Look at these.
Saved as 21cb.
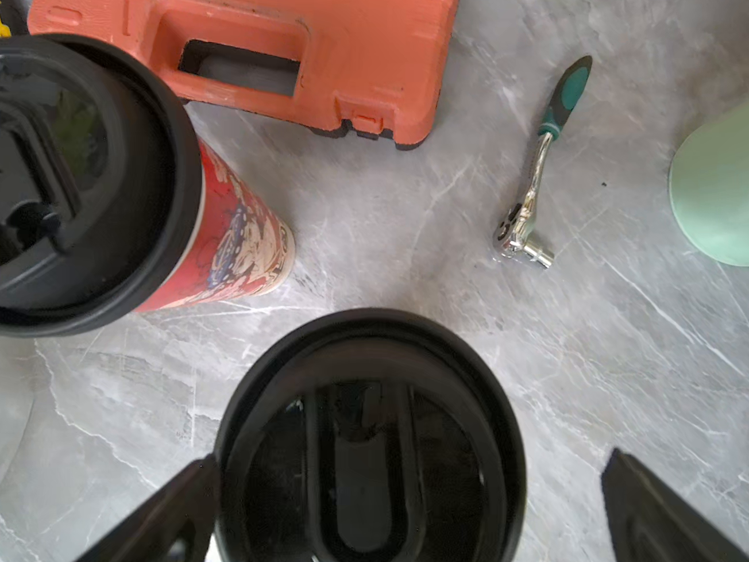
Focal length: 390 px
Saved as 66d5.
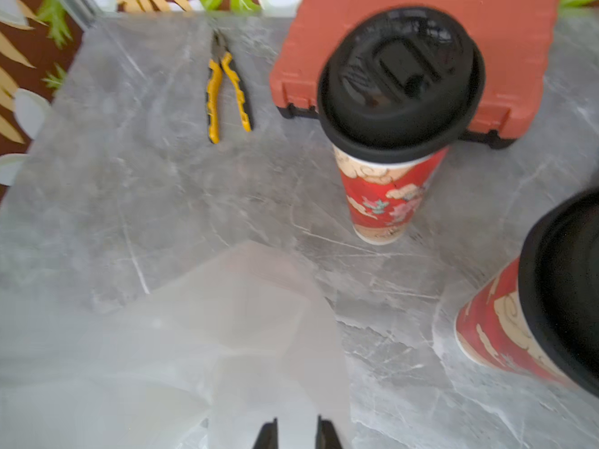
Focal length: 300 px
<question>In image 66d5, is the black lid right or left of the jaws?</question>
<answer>right</answer>
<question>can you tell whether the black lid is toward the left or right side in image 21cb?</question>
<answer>left</answer>
